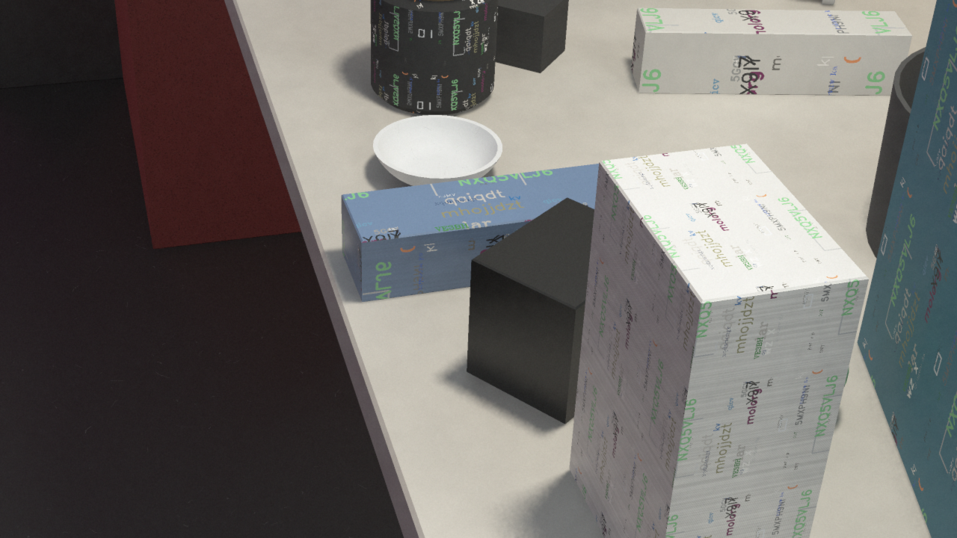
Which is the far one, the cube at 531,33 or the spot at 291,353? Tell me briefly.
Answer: The spot at 291,353, it's more distant.
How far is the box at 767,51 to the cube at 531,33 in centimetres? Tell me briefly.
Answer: Straight line: 16.0 centimeters.
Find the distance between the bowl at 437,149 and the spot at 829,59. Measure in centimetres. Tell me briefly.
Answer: They're about 28.2 centimeters apart.
